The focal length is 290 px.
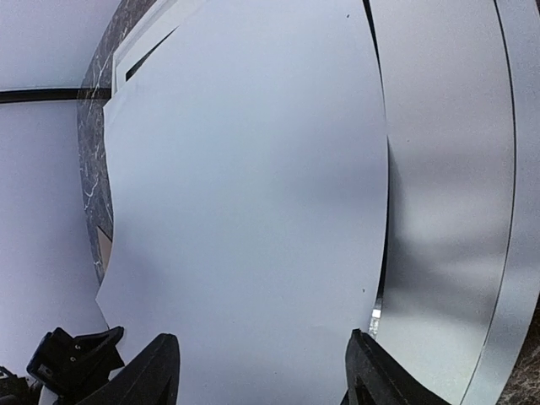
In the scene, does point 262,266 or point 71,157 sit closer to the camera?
point 262,266

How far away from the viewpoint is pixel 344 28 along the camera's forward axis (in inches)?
4.44

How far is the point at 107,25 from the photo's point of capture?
423 mm

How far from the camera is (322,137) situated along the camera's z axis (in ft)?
0.432

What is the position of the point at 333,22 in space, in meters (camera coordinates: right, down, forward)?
(0.034, -0.085, 0.116)

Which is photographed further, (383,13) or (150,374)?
(383,13)

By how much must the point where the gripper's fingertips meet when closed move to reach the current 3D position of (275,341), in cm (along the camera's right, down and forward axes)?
(0.8, 3.4, 7.2)

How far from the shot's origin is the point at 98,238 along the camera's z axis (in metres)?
0.617

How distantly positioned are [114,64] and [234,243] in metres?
0.333

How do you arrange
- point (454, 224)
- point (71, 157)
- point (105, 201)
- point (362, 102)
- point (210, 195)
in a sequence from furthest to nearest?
point (71, 157) → point (105, 201) → point (210, 195) → point (362, 102) → point (454, 224)

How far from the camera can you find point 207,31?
0.615 feet

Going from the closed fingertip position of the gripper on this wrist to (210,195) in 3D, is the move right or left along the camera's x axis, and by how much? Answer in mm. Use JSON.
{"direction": "left", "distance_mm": 37}

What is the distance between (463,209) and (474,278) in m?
0.027

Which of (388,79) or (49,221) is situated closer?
(388,79)

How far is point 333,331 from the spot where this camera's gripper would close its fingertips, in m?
0.058

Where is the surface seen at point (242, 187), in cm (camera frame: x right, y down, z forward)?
(-1.2, -0.9, 17.8)

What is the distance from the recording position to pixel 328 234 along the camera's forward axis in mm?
137

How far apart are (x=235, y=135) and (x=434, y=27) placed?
12.7 centimetres

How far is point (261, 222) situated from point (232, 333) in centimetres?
8.9

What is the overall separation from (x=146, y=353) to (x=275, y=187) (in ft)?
0.353

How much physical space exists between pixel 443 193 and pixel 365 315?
0.218 feet

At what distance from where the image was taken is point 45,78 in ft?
1.984

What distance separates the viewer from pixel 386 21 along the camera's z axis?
9.8 cm

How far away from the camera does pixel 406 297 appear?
0.110m

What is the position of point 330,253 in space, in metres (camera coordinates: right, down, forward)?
(0.033, 0.024, 0.137)

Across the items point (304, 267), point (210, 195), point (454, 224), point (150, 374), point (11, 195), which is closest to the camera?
point (150, 374)

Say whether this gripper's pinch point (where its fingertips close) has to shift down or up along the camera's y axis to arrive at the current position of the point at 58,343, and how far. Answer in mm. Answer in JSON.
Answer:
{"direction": "down", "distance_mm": 96}
